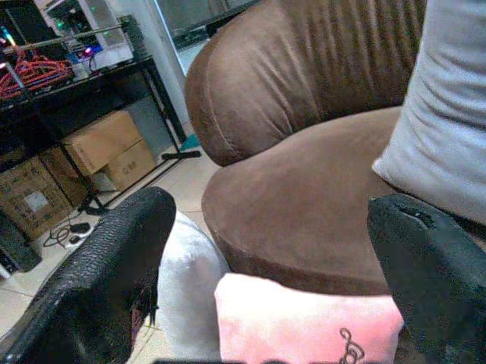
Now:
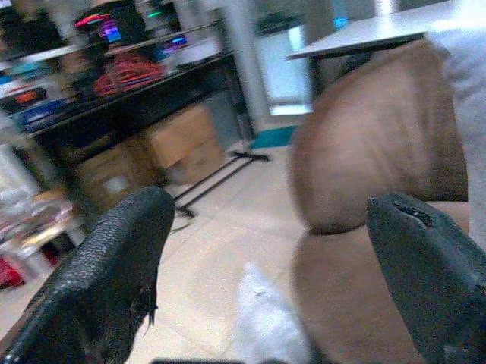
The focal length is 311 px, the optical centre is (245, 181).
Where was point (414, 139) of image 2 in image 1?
[297, 64]
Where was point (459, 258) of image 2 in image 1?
on the gripper
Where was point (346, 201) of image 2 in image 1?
[244, 123]
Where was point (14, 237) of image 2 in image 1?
out of view
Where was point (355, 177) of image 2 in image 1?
[249, 101]
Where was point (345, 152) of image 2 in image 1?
[235, 77]
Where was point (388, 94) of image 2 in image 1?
[268, 26]
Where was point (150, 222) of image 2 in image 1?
on the gripper
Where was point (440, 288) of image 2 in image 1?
on the gripper
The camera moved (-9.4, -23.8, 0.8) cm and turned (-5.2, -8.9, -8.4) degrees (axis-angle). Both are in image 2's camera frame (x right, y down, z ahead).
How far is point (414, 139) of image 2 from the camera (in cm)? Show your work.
In image 1: (297, 64)
Lens distortion: small
Corrected for the turn = (297, 64) rotated by (5.2, 8.9, 8.4) degrees = (372, 38)
Shift in y = 38 - 139 = -101 px
Pixels from centre = 38 - 181 = -143 px
Depth = (focal length × move down - pixels from centre × move ahead) / shift = (311 × (-23.8) - (-143) × 0.8) / (-101) = (-7401.8 - (-114.4)) / (-101) = -7287.4 / (-101) = 72.2 cm
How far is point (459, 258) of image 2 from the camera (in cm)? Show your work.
In image 1: it moves with the camera, so can't triangulate
Depth by eye ≈ 6.2 cm
